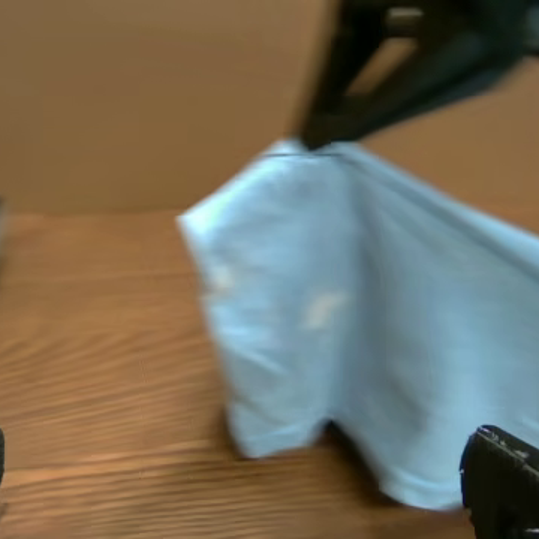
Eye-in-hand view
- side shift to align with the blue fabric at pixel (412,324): right: 3 inches
